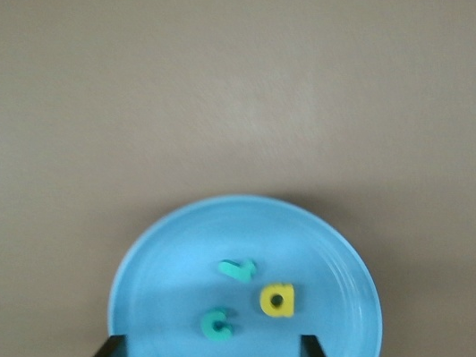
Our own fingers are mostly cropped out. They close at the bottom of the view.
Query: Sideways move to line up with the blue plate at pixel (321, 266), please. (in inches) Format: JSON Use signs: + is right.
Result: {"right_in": 2.9}
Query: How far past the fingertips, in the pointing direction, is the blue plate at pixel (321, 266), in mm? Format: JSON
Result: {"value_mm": 92}
